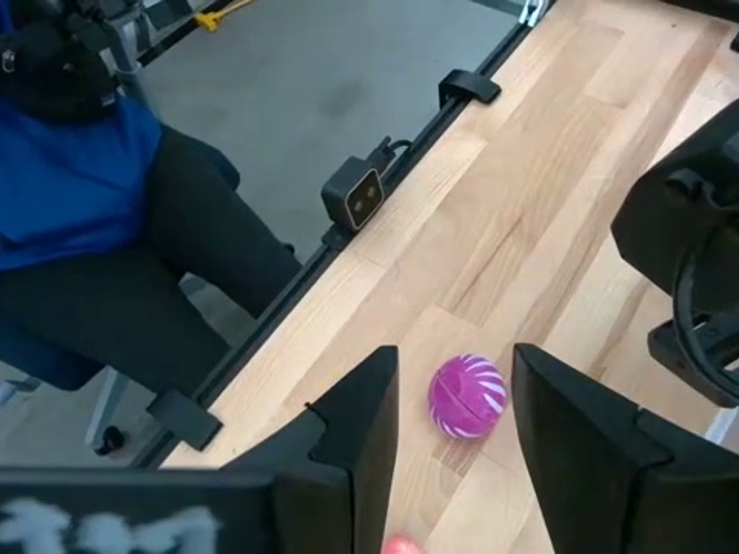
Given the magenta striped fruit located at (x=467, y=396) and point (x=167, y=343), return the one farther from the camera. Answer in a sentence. Looking at the magenta striped fruit located at (x=467, y=396) and point (x=167, y=343), the one further back is point (x=167, y=343).
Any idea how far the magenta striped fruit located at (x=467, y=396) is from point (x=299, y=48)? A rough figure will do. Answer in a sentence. The 3D distance between the magenta striped fruit located at (x=467, y=396) and point (x=299, y=48) comes to 189 cm.
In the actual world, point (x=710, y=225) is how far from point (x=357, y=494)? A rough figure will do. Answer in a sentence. The real-world distance between point (x=710, y=225) and point (x=357, y=494) is approximately 17 cm.
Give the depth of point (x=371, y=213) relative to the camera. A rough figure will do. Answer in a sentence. The camera sees point (x=371, y=213) at a depth of 44 cm.
